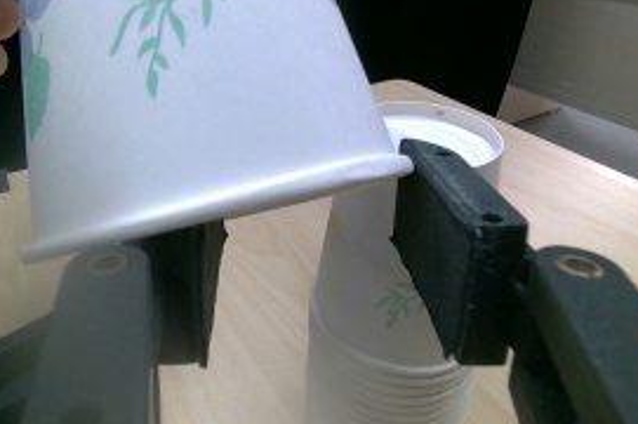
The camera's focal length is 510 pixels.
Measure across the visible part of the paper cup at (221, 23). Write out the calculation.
True span ≈ 6.7 cm
Opposite edges: (24, 67), (332, 0)
Span in pixels = √((332 - 24)² + (67 - 0)²) = 315 px
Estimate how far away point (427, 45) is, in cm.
128.0
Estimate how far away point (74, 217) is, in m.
0.096
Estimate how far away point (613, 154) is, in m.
1.738
